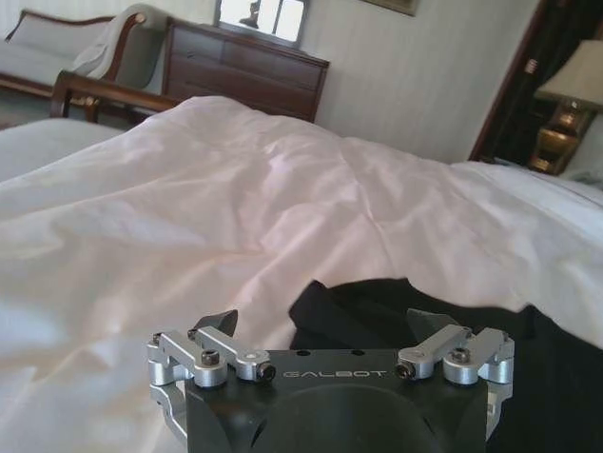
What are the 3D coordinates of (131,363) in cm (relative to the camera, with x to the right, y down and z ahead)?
(-11.4, 9.2, 25.1)

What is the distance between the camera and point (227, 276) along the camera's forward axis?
0.390 metres

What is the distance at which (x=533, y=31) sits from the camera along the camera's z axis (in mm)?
3063

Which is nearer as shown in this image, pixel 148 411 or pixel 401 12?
pixel 148 411

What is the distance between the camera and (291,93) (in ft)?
9.222

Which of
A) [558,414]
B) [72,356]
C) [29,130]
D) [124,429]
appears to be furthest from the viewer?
[29,130]

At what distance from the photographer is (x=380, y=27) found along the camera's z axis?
10.189 ft

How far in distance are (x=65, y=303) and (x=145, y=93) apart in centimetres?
131.8

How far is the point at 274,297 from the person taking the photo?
0.371 metres

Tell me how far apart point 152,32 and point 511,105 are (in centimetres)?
292.8

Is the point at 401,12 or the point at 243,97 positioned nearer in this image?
the point at 243,97

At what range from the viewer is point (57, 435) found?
7.79 inches

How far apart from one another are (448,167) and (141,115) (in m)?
2.641

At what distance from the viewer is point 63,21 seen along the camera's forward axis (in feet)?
9.613

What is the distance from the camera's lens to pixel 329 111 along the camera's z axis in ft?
11.034

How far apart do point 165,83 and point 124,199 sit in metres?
2.638

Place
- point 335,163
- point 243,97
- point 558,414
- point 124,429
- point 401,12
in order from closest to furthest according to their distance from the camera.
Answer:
point 124,429 < point 558,414 < point 335,163 < point 243,97 < point 401,12

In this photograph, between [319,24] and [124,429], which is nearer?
[124,429]

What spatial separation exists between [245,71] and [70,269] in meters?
2.698

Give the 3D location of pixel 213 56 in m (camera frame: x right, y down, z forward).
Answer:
(-0.627, -1.212, 2.689)

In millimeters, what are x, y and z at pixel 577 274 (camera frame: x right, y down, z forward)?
(488, 85, 654)

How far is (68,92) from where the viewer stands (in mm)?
1356

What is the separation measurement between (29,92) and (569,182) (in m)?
3.085
